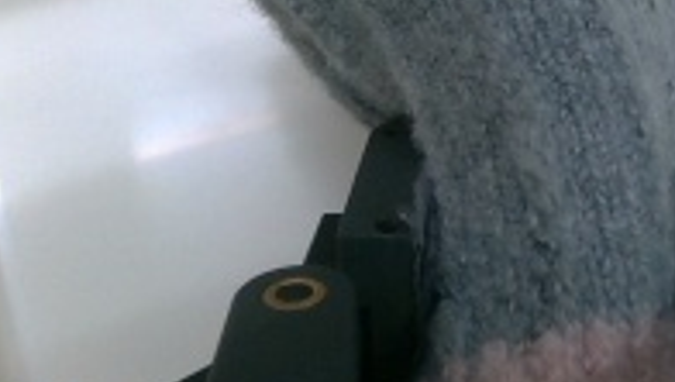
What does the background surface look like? Smooth, shiny and white.
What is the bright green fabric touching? The fabric is mostly greyish-blue, not bright green, and it's up against the dark gripper part.
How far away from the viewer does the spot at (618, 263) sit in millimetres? about 82 mm
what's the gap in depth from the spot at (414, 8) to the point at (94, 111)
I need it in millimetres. about 85 mm
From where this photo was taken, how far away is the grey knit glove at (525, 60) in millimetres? about 86 mm
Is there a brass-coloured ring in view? Yes, on the dark gripper part.
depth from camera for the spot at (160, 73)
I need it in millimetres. about 178 mm
